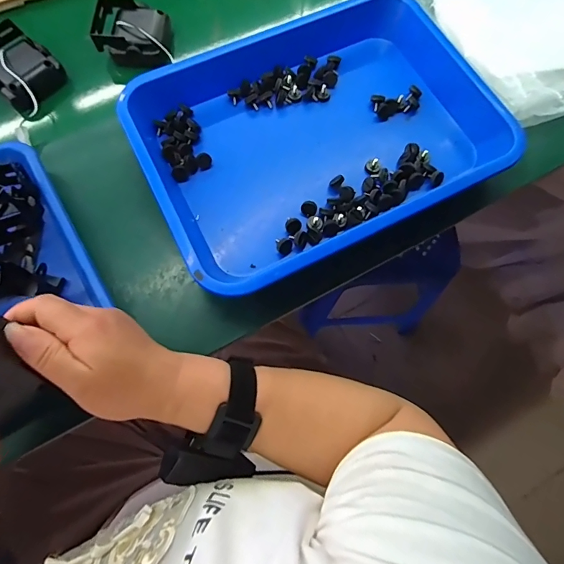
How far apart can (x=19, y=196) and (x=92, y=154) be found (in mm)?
121

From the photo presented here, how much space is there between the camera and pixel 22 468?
1.720 ft

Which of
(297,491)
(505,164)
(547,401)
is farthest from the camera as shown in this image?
(547,401)

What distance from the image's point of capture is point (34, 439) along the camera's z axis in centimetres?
35.9

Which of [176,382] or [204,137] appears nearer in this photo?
[176,382]

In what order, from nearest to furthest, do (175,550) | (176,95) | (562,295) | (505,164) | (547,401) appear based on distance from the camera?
(175,550) < (505,164) < (176,95) < (562,295) < (547,401)

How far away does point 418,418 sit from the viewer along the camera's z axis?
341mm

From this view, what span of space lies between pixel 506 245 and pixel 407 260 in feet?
1.426

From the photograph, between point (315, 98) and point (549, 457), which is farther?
point (549, 457)

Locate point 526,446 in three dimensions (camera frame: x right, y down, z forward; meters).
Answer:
(0.661, 0.440, 1.145)

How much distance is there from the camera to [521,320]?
115.3 cm

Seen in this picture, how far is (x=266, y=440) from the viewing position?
0.315m

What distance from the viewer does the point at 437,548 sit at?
190mm

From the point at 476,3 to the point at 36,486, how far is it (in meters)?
0.853

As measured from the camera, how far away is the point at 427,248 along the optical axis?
0.770m

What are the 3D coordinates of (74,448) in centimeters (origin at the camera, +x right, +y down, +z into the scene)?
(-27.3, 21.6, 56.3)

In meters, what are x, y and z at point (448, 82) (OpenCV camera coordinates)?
(0.197, -0.236, 0.468)

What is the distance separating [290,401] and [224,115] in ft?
1.065

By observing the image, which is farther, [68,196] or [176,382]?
[68,196]

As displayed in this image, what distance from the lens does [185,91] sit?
446 millimetres

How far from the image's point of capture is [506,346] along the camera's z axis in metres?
1.181

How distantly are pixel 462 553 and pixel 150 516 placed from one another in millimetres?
213

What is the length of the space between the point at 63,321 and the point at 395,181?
33.0cm
